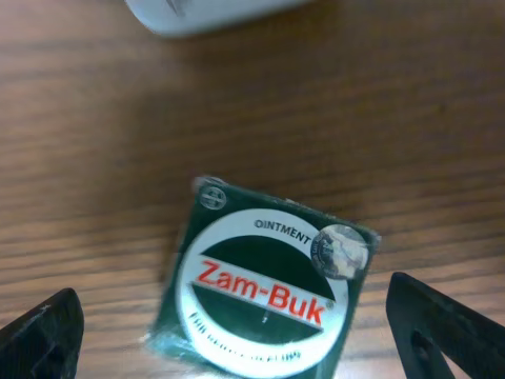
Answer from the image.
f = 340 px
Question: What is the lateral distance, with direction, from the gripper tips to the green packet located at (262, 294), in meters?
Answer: It's 0.012 m to the right.

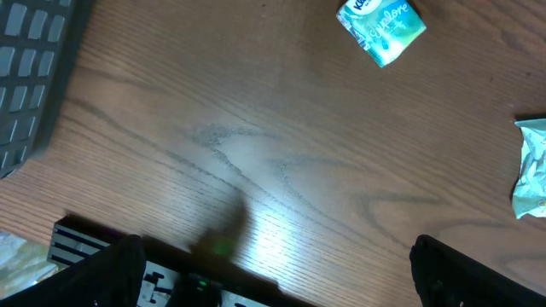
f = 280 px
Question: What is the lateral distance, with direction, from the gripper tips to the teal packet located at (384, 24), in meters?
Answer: It's 0.107 m to the right.

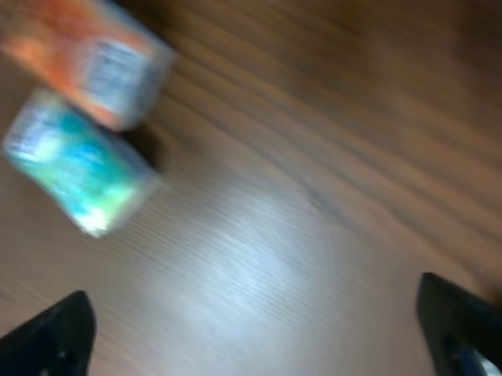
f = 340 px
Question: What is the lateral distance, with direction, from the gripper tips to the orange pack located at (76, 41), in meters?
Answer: It's 0.088 m to the left.

